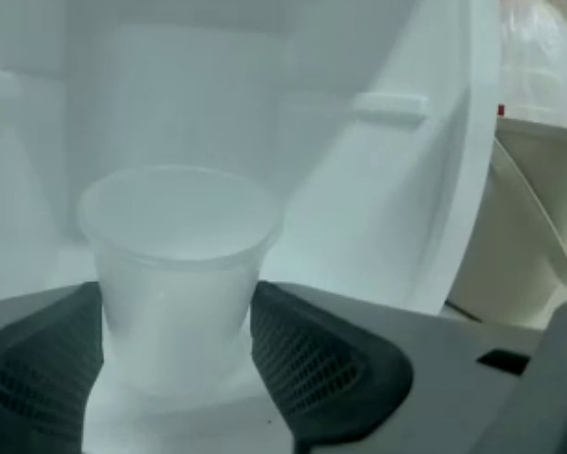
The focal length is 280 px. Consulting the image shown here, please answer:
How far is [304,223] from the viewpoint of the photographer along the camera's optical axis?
0.31 m

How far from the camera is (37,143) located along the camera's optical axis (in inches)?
5.93

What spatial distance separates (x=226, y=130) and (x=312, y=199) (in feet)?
0.39

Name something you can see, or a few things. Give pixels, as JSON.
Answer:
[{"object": "translucent white plastic cup", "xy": [176, 282]}, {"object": "plastic bag", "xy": [540, 60]}]

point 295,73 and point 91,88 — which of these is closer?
point 91,88

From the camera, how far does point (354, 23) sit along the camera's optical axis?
226 millimetres

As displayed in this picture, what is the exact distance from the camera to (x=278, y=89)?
0.24m

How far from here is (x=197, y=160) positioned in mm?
231

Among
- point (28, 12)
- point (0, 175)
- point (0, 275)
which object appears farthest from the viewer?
point (0, 275)

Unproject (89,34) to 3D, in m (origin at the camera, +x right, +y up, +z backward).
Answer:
(-0.136, 0.140, -0.137)

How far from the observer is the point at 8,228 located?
0.16 m

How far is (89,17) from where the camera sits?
131 mm

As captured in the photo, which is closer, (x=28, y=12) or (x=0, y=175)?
(x=28, y=12)

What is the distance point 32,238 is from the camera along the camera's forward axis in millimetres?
179

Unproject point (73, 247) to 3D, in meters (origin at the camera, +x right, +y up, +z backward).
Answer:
(-0.180, -0.028, -0.204)

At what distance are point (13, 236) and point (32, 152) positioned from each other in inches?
3.16

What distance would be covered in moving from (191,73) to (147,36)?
48 millimetres

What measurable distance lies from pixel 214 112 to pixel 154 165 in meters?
0.07
